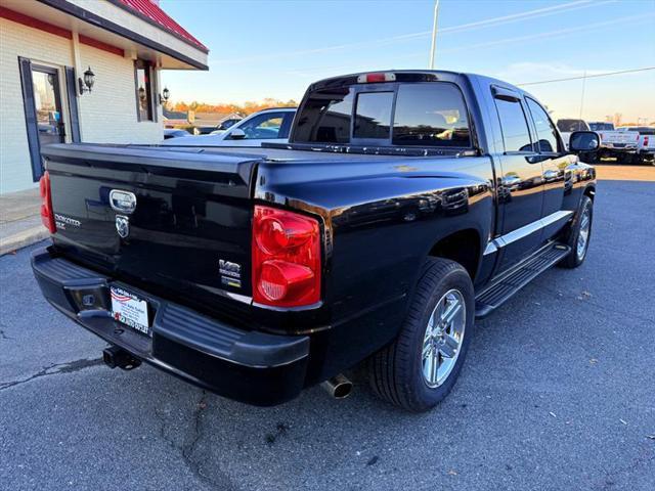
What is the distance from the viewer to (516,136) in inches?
152

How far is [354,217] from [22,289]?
405 centimetres

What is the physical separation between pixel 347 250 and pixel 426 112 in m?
2.05

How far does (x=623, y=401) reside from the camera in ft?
9.86

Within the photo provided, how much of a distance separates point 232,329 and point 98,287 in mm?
977

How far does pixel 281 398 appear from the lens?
76.3 inches

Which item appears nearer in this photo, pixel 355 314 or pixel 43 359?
pixel 355 314

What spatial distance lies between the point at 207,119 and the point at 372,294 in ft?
185

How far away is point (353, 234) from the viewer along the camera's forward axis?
1990 millimetres

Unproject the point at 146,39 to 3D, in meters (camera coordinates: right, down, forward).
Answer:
(-4.33, -4.94, 11.39)

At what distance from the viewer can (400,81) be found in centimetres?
369

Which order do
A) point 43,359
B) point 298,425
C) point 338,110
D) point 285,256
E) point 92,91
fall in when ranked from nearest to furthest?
1. point 285,256
2. point 298,425
3. point 43,359
4. point 338,110
5. point 92,91

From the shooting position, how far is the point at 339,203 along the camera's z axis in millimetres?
1939

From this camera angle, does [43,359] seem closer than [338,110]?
Yes

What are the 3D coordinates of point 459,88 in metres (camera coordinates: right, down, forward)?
(0.93, -1.12, 3.38)

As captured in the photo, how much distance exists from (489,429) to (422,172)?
1.50 meters

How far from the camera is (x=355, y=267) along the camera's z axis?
2.02 meters

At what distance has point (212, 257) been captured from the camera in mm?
2037

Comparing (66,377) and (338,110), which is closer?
(66,377)

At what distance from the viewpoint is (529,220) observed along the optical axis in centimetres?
407

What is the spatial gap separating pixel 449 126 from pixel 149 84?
13.9 m

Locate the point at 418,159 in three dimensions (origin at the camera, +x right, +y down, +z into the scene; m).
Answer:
(0.51, -0.49, 2.67)

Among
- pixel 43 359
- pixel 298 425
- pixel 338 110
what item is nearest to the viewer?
pixel 298 425
